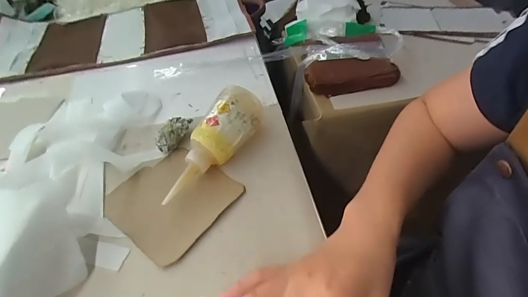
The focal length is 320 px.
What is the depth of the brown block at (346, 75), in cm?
54.2
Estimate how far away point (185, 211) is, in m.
0.38
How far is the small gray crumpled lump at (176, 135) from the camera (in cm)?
43.8
